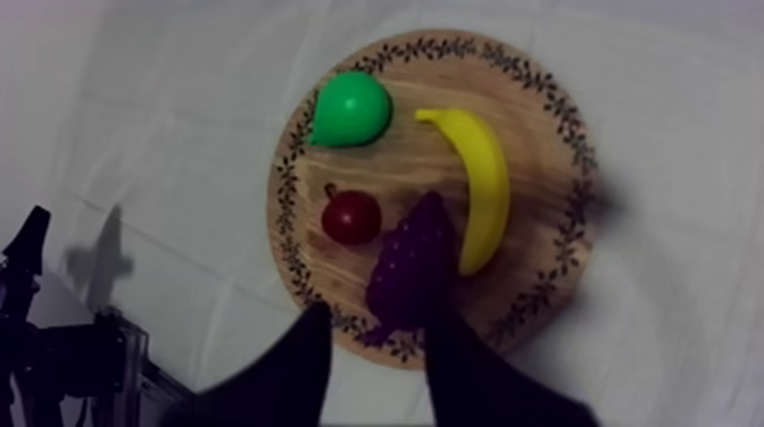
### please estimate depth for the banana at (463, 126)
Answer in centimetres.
~34.5 cm

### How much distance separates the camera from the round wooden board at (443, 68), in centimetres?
~38.6 cm

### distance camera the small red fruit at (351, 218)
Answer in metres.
~0.361 m

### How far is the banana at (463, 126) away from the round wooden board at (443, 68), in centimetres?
~7.6 cm

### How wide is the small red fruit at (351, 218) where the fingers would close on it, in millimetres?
~49 mm

